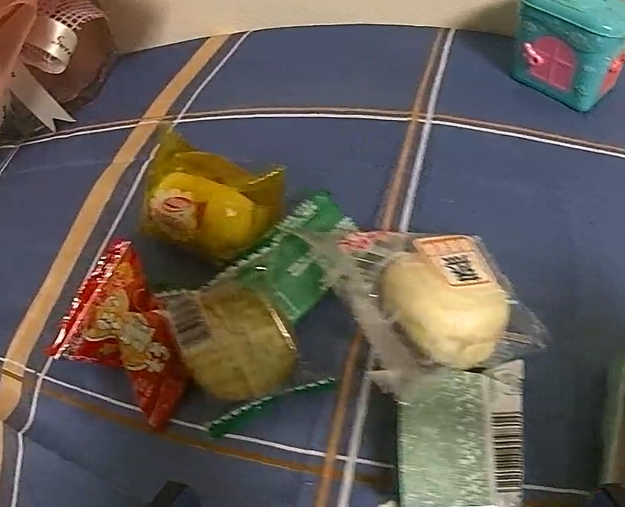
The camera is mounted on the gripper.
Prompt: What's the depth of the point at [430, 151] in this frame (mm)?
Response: 281 millimeters.

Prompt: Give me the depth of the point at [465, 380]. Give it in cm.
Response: About 16.9 centimeters from the camera.

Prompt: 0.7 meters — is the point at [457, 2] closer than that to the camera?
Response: yep

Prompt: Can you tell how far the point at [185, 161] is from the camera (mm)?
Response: The depth is 261 millimeters.

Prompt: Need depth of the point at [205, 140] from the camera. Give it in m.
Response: It's roughly 0.333 meters from the lens.

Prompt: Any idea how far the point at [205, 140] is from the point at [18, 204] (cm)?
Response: It's about 19.5 centimeters.

